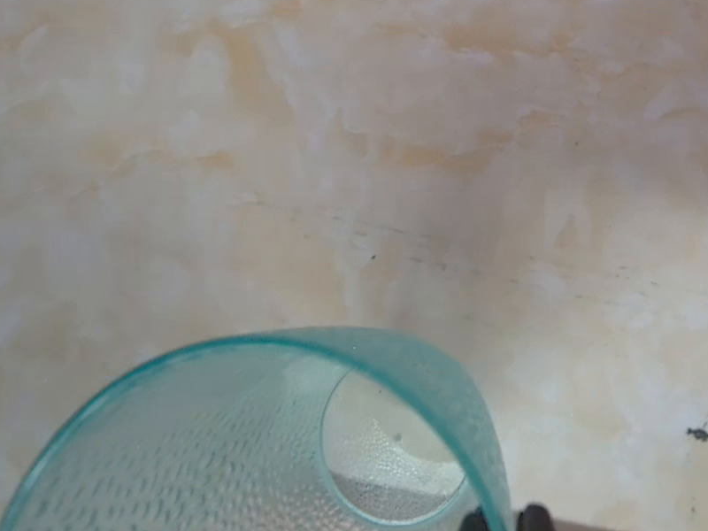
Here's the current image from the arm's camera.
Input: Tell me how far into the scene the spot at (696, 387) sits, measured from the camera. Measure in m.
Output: ~0.199 meters
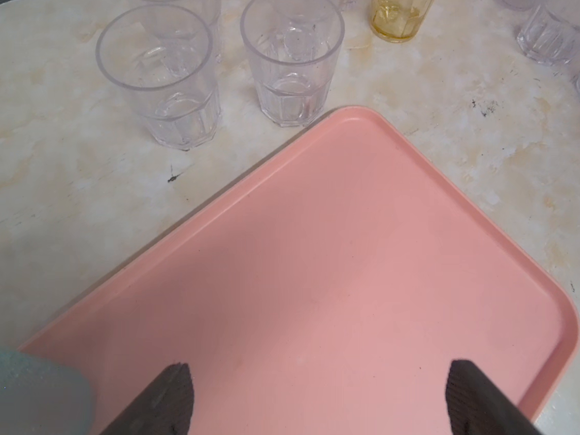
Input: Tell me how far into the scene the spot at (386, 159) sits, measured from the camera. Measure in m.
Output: ~0.322 meters
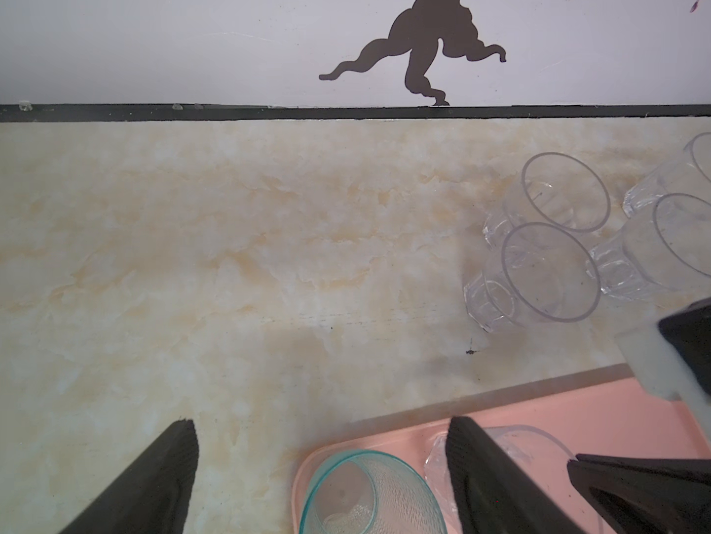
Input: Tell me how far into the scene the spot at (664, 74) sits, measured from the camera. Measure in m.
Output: ~0.539 meters
